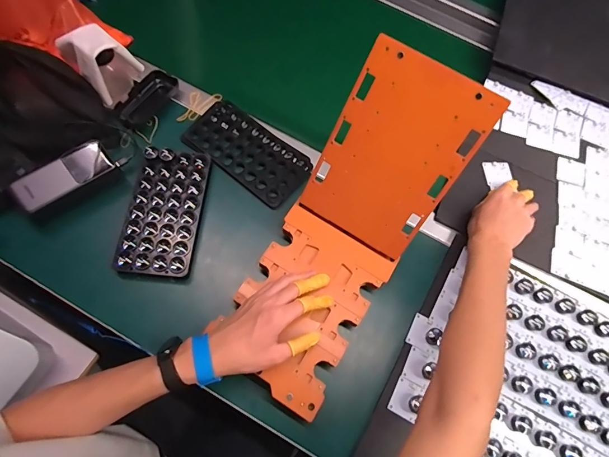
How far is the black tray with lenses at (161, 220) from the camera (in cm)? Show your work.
Edges: (171, 149), (143, 274)
Actual size ≈ 19.1 cm
Apparent size = √((171 - 143)² + (274 - 149)²) = 128 px
Focal length ≈ 360 px
Depth = focal length × actual size / apparent size = 360 × 19.1 / 128 = 53.7 cm
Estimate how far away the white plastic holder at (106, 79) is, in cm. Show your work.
Edges: (65, 34), (125, 100)
Actual size ≈ 14.0 cm
Apparent size = √((125 - 65)² + (100 - 34)²) = 89 px
Depth = focal length × actual size / apparent size = 360 × 14.0 / 89 = 56.6 cm
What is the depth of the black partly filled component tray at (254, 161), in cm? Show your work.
Edges: (200, 116), (297, 188)
Actual size ≈ 20.1 cm
Apparent size = √((297 - 200)² + (188 - 116)²) = 121 px
Depth = focal length × actual size / apparent size = 360 × 20.1 / 121 = 59.8 cm
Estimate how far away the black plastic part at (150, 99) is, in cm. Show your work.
Edges: (167, 74), (123, 125)
Actual size ≈ 11.5 cm
Apparent size = √((167 - 123)² + (125 - 74)²) = 67 px
Depth = focal length × actual size / apparent size = 360 × 11.5 / 67 = 61.8 cm
